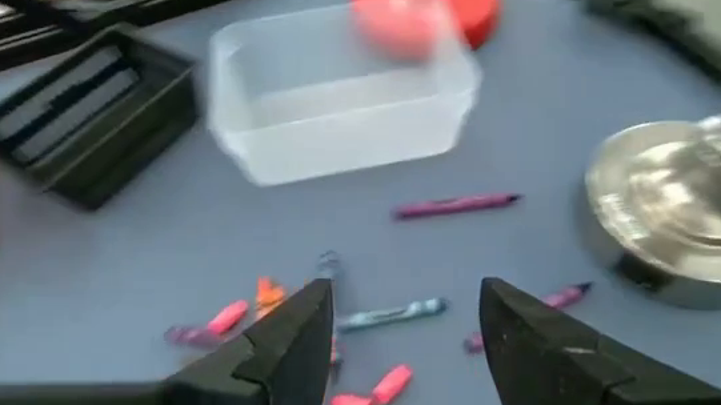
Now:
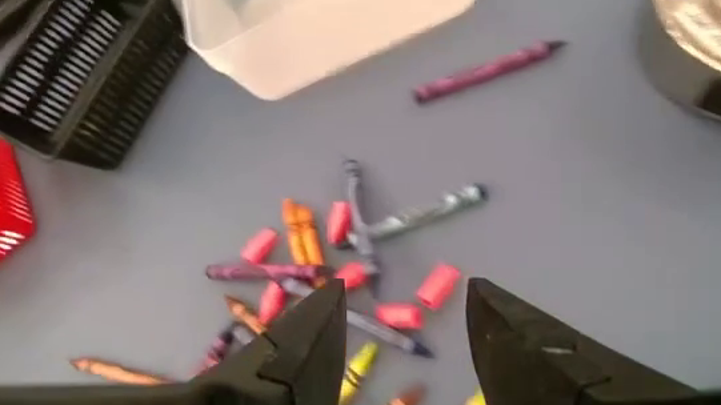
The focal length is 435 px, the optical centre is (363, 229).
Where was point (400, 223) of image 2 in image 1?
[365, 318]
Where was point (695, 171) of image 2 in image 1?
[609, 320]
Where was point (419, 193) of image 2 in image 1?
[385, 296]
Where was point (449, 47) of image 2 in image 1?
[428, 179]
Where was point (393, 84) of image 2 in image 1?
[377, 198]
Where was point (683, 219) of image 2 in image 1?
hidden
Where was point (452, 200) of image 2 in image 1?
[414, 307]
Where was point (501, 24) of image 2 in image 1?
[472, 171]
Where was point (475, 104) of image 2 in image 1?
[443, 230]
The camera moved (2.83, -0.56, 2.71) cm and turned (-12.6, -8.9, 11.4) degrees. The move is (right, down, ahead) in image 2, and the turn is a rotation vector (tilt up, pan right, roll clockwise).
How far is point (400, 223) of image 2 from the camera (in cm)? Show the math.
In image 1: (365, 318)
Lens distortion: small
Without the rotation = (365, 318) rotated by (12.6, 8.9, -11.4) degrees = (440, 213)
Shift in x = 440 - 400 = 40 px
Pixels from centre = 440 - 363 = 77 px
Depth = (focal length * move right - pixels from centre * move ahead) / shift = (435 * 2.83 - 77 * 2.71) / 40 = (1231.05 - 208.67) / 40 = 1022.38 / 40 = 25.6 cm
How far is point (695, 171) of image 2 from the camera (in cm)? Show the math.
In image 1: (609, 320)
Lens distortion: small
Without the rotation = (609, 320) rotated by (12.6, 8.9, -11.4) degrees = (709, 166)
Shift in x = 709 - 695 = 14 px
Pixels from centre = 709 - 363 = 346 px
Depth = (focal length * move right - pixels from centre * move ahead) / shift = (435 * 2.83 - 346 * 2.71) / 14 = (1231.05 - 937.66) / 14 = 293.39 / 14 = 21.0 cm
